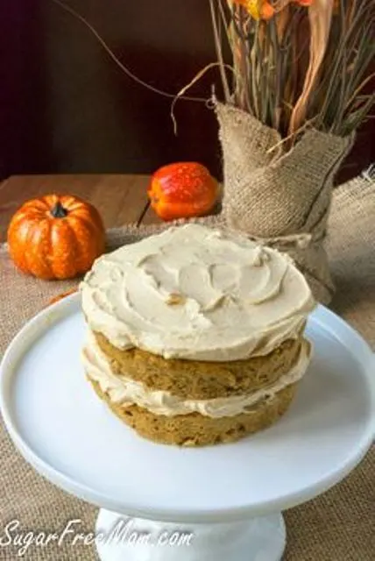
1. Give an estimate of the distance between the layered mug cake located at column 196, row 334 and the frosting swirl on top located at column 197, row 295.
approx. 3.6 cm
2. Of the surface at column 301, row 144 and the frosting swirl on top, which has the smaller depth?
the frosting swirl on top
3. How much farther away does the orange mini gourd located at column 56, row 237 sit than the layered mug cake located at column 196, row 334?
approx. 41.7 cm
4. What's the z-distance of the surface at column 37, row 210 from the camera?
approx. 127.3 cm
